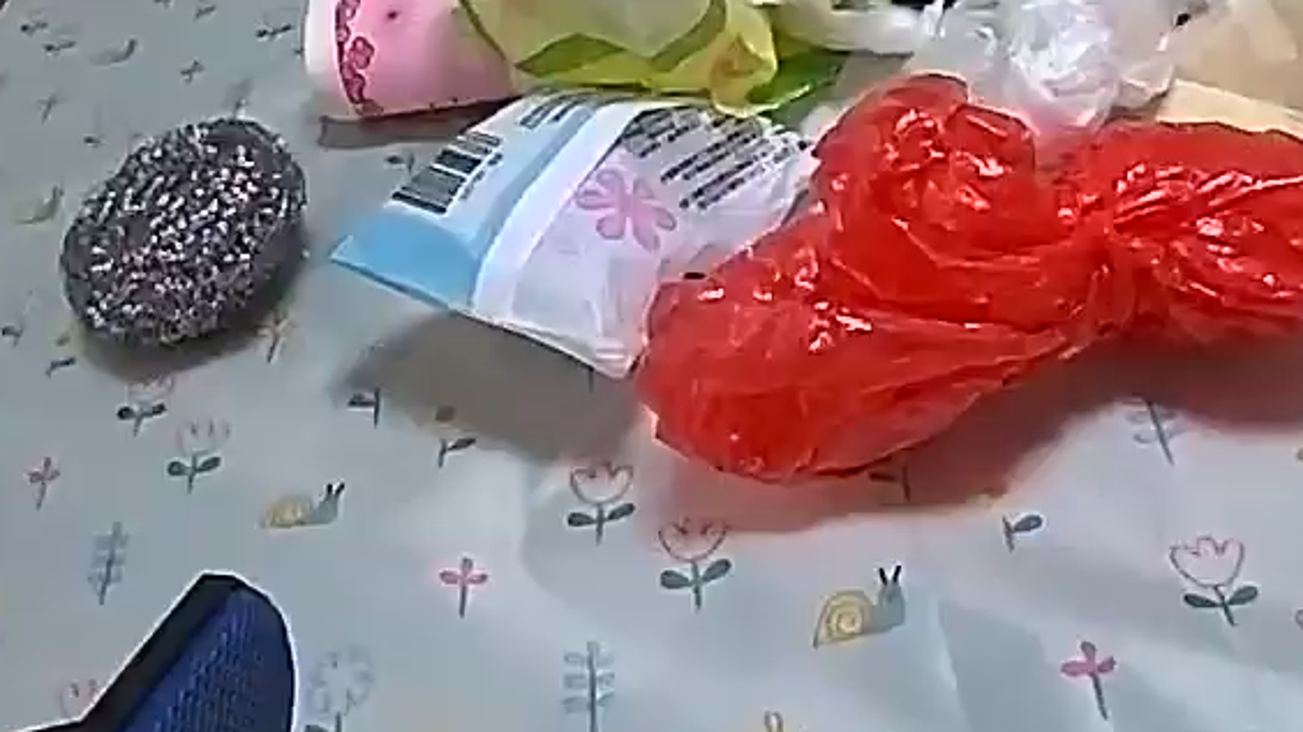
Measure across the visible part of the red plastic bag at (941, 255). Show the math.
True span ≈ 14.8 cm
Endpoints: (644, 353), (1294, 140)
Span in pixels = sqrt((1294 - 644)^2 + (353 - 140)^2) = 684 px
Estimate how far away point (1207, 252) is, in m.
0.28
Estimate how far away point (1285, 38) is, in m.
0.35
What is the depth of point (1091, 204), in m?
0.29
